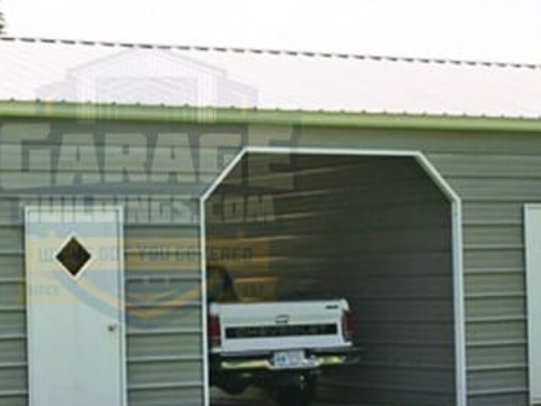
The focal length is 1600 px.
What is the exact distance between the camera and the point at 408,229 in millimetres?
16026

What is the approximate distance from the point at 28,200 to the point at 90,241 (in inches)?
25.8

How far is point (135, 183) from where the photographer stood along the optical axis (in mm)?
13532

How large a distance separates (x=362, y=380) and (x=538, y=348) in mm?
2026

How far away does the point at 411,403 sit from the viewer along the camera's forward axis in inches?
632

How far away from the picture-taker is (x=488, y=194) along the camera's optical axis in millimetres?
15528

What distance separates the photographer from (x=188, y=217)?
13806mm

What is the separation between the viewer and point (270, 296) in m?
18.7

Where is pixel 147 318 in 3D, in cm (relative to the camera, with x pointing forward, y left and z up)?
(1354, 104, -98)

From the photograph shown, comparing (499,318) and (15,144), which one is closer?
(15,144)

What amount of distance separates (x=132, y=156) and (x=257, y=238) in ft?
19.1

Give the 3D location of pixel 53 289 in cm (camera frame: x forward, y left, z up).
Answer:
(1299, 177, -71)

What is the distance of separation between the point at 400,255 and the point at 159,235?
337cm

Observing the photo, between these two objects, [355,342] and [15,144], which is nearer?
[15,144]

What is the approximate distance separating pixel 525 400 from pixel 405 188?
2.37m

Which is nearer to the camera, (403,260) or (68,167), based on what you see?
(68,167)

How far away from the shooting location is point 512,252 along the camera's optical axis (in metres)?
15.7

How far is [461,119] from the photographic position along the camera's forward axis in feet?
49.9

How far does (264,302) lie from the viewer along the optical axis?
16.1 m

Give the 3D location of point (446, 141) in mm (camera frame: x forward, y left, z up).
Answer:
(15279, -1650, 579)

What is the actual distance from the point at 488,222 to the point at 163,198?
11.5 ft
